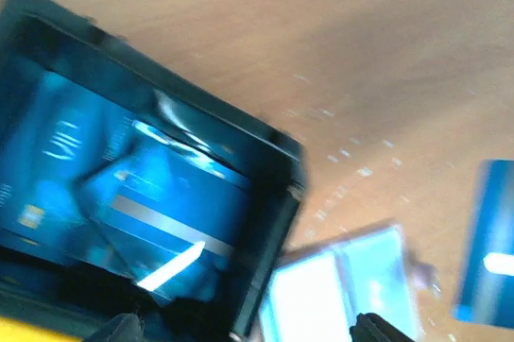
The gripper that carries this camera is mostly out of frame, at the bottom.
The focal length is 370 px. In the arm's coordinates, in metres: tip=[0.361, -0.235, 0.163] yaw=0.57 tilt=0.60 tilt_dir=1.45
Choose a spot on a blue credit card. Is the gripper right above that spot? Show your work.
Blue credit card: at (503, 287)
Spot straight below the gripper: (153, 261)
Gap right in the picture ≈ 0.144 m
Gap up in the picture ≈ -0.005 m
Picture right, in the arm's axes = (cos(yaw), sin(yaw)) = (cos(0.57), sin(0.57)) = (0.842, 0.540)
Picture up, in the arm's axes = (-sin(yaw), cos(yaw)) = (-0.540, 0.842)
Move = gap right · picture right + gap up · picture up = 0.144 · (0.842, 0.540) + (-0.005) · (-0.540, 0.842) = (0.124, 0.074) m
Goal = tip + move = (0.361, -0.235) + (0.124, 0.074) = (0.485, -0.161) m
Distance to move = √(0.124² + 0.074²) = 0.144 m
Lined up (within 0.02 m)? 0.144 ≥ 0.02, so no
